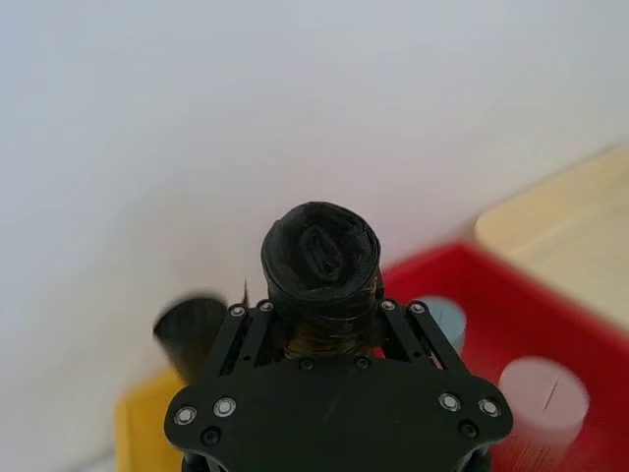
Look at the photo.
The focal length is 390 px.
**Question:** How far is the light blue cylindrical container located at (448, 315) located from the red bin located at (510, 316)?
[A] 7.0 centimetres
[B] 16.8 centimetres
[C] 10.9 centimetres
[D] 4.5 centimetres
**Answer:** C

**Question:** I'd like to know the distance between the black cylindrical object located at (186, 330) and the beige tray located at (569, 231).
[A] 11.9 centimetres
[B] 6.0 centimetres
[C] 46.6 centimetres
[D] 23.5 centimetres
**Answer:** C

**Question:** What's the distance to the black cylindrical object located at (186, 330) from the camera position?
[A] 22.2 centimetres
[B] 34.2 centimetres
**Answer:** A

